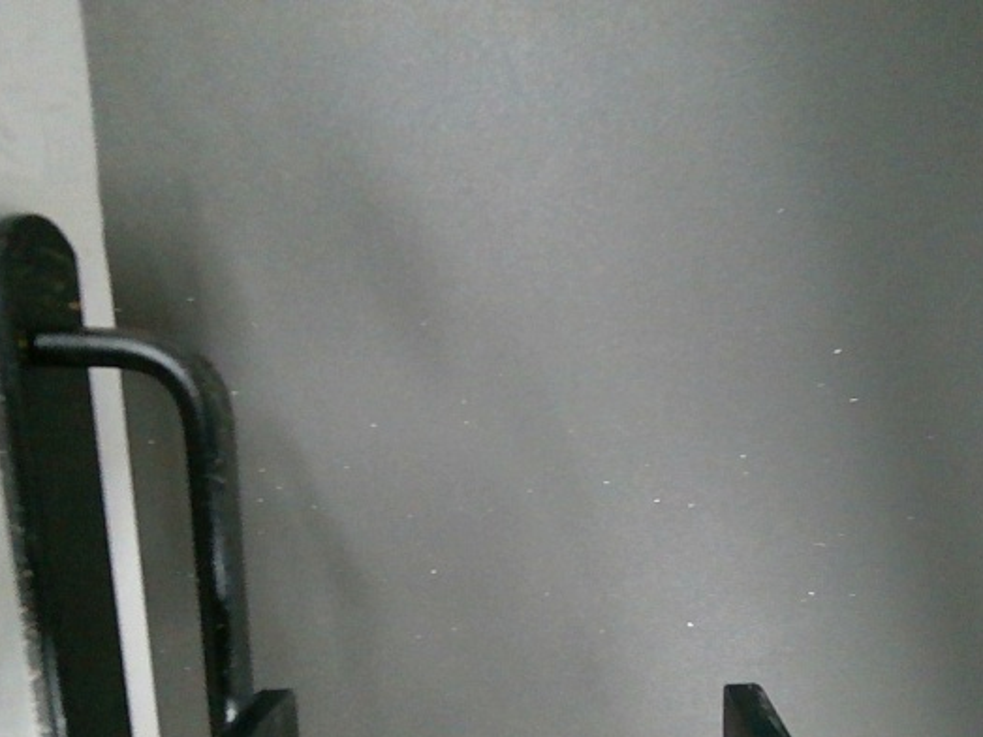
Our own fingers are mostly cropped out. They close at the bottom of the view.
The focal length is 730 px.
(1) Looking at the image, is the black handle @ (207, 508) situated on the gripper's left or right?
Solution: Hmm, left.
